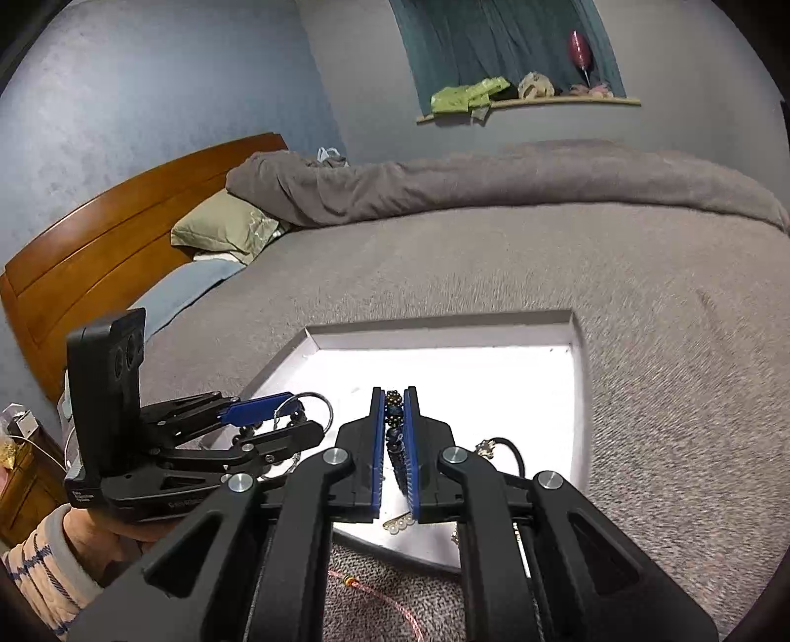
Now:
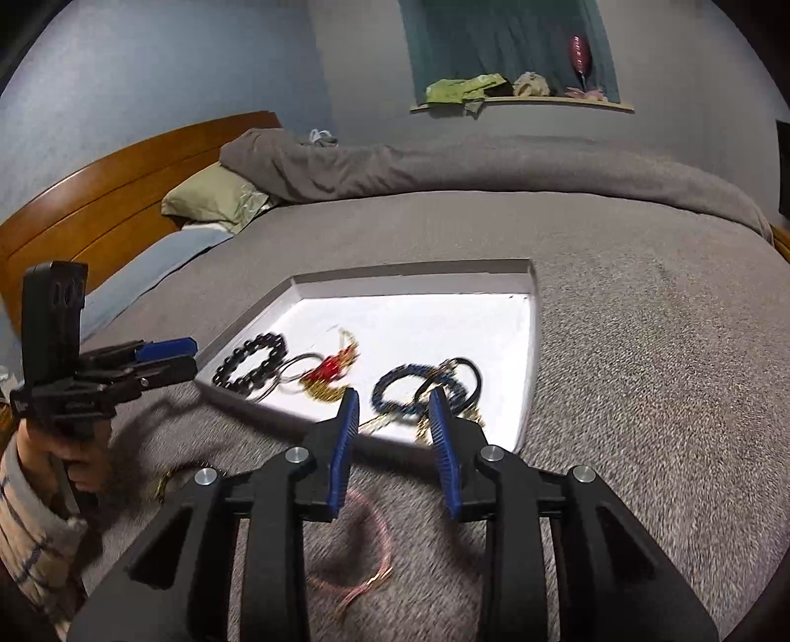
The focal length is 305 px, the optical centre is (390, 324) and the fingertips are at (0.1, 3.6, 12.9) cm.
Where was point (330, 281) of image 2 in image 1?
[349, 333]
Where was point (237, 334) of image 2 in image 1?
[255, 392]
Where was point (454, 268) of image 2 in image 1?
[485, 320]
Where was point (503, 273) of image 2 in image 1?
[541, 325]
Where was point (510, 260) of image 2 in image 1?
[550, 310]
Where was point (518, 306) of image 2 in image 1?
[560, 364]
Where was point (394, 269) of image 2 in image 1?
[418, 323]
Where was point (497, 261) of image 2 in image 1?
[535, 313]
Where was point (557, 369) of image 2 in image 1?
[604, 441]
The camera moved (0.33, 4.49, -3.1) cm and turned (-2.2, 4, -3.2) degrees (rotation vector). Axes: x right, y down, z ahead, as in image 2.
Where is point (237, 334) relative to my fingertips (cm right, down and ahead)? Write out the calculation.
In image 1: (255, 392)
Lens distortion: too large to triangulate
Depth ≈ 31.2 cm
Right of the camera ≈ -17.2 cm
Down from the camera ≈ 1.0 cm
From the fingertips = (right, down, depth) − fingertips = (-17.2, 1.0, 31.2) − (0.1, 3.6, 12.9) = (-17.3, -2.6, 18.3) cm
Between the fingers? no
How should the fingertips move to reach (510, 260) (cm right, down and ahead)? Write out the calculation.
In image 1: (550, 310)
Lens distortion: too large to triangulate
Depth ≈ 25.4 cm
Right of the camera ≈ 10.8 cm
Down from the camera ≈ -5.8 cm
From the fingertips = (right, down, depth) − fingertips = (10.8, -5.8, 25.4) − (0.1, 3.6, 12.9) = (10.7, -9.4, 12.5) cm
Between the fingers? no
